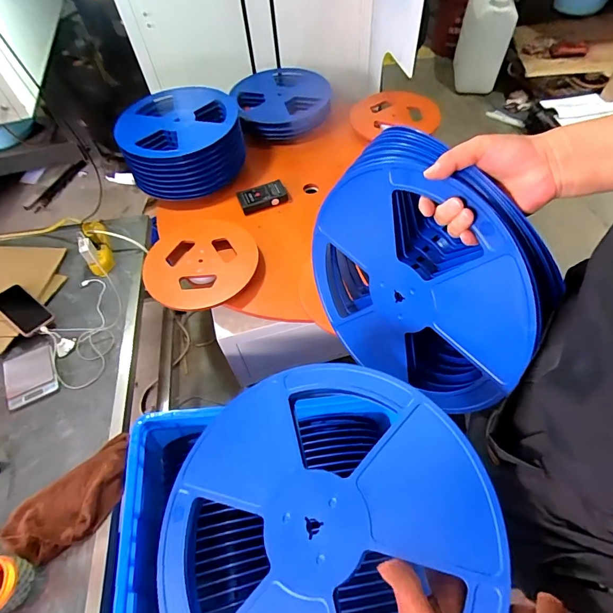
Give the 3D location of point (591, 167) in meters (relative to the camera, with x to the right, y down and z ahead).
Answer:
(0.247, -0.121, 0.343)

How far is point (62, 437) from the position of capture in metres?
0.832

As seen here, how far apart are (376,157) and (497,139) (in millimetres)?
137

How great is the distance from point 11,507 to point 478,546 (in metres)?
0.849

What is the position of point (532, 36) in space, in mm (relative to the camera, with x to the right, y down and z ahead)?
(1179, -1412, 2067)

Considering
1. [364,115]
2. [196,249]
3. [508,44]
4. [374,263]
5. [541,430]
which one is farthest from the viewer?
[508,44]

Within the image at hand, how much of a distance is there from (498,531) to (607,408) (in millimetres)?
183

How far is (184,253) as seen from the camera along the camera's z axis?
3.249ft

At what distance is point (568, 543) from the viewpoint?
0.332 metres

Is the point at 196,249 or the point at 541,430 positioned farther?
the point at 196,249

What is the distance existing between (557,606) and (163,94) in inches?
53.76

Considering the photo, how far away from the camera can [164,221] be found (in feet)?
3.435

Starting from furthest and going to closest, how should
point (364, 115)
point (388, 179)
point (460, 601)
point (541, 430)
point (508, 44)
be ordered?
point (508, 44) > point (364, 115) > point (388, 179) > point (541, 430) > point (460, 601)

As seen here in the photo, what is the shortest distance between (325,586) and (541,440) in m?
0.227

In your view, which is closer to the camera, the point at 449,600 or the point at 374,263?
the point at 449,600

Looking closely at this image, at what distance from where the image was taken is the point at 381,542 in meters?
0.344

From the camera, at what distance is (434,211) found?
1.357 ft

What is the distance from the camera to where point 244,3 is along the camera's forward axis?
150.0 centimetres

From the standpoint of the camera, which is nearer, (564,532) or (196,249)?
(564,532)

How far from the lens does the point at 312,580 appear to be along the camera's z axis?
343mm

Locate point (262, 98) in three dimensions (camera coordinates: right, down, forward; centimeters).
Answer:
(-14.0, -66.3, 126.3)

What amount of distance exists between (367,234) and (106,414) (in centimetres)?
71.1

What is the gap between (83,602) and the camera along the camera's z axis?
2.186 ft
